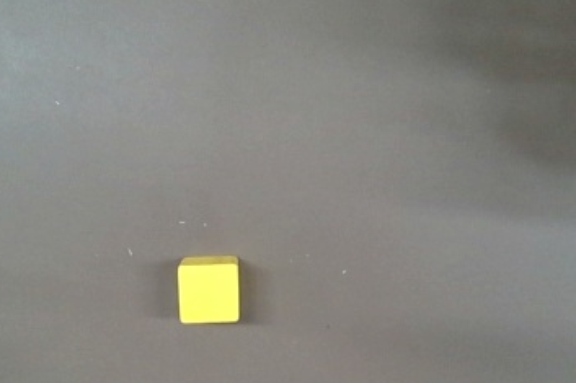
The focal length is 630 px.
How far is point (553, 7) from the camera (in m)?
0.519
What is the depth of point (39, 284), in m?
0.574
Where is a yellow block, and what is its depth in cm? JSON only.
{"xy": [209, 279], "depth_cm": 51.7}
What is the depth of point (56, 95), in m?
0.543
